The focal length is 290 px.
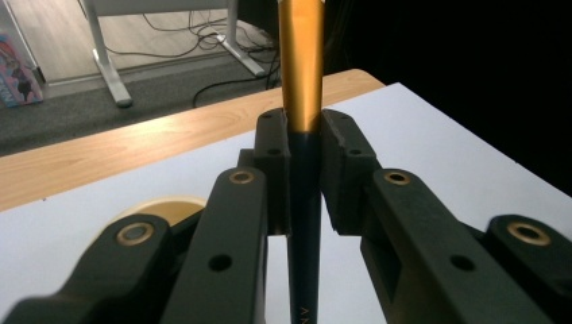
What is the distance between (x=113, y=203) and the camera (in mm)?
295

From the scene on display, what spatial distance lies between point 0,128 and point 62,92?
11.85 inches

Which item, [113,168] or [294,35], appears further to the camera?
[113,168]

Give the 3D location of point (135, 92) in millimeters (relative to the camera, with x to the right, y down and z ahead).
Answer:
(-762, -353, 1474)

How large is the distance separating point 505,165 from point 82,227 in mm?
580

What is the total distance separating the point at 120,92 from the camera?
4.573 ft

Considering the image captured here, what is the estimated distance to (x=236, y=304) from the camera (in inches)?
1.80

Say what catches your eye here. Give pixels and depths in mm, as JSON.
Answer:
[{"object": "slim stick", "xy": [301, 61], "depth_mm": 98}, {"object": "cream bowl", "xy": [163, 208], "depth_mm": 196}]

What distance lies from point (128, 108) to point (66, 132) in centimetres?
27.4

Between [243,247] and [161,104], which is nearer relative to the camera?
[243,247]

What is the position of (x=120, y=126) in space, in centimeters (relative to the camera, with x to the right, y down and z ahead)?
(-73.3, -15.9, 129.1)

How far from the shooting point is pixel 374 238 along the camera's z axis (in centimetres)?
8.2

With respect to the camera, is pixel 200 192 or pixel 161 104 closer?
pixel 200 192

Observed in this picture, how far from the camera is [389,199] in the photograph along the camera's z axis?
0.233 ft

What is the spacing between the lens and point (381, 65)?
152.1 cm

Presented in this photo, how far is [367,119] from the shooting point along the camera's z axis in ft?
1.589

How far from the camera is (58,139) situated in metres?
1.175

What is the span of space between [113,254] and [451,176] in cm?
45.9
